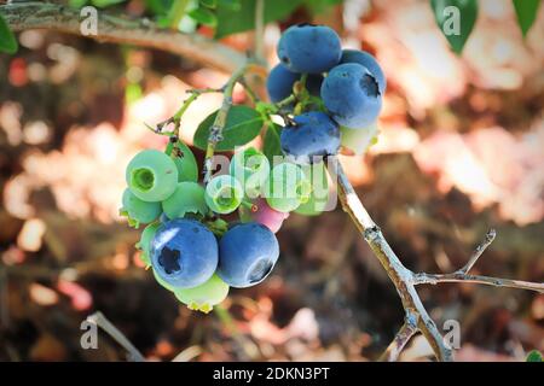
> What's the depth of the blueberry bush branch at (415, 279) in this frame, in cm?
Approximately 20.9 cm
> What's the camera depth reading for the berry stem at (223, 118), in cm?
Approximately 21.8 cm
> Give me the range from the camera to the cluster of blueberries at (252, 176). Measure in cm.
Approximately 20.2 cm
> For pixel (229, 233) and the green leaf at (232, 129), which is farther from the camera?
The green leaf at (232, 129)
> does the bare branch at (391, 264) sit further than 40 cm away from the lens
Nope
> The ripe blue blueberry at (184, 253) — depth, in cm?
Approximately 19.1 cm
> Estimate the camera's range to pixel (194, 261). Measure in cm.
Approximately 19.2 cm
